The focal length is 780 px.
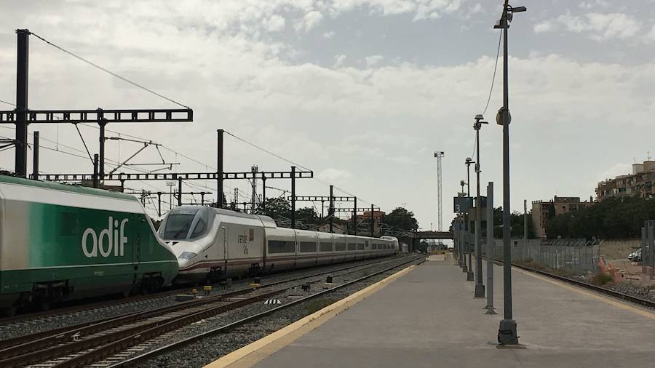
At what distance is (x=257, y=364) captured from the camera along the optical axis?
33.3ft

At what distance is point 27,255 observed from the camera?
670 inches

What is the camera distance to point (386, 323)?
15.4 meters

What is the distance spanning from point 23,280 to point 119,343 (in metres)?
5.02

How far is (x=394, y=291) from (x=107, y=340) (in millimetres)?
13469

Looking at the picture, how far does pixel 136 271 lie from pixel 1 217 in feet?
23.0

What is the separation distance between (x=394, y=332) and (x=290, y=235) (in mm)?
31706

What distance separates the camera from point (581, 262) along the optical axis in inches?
1750

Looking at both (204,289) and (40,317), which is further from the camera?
(204,289)

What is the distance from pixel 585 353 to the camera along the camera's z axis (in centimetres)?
1118

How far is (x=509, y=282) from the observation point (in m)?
13.6

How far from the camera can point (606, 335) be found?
1338 centimetres

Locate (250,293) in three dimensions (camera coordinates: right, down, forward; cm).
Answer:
(-264, 376, 2689)

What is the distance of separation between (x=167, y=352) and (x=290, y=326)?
113 inches

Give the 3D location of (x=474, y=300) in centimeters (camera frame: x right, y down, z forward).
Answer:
(408, 323, 2169)

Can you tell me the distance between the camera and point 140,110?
30500 mm

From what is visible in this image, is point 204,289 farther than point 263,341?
Yes

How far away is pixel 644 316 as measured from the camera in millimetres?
16844

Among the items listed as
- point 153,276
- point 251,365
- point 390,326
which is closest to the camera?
point 251,365

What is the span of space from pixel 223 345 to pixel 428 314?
5.54 meters

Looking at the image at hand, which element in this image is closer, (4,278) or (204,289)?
(4,278)

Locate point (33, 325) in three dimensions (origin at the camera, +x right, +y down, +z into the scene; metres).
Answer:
(-6.00, 2.89, 16.00)

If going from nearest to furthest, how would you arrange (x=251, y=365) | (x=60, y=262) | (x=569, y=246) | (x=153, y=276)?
(x=251, y=365) → (x=60, y=262) → (x=153, y=276) → (x=569, y=246)
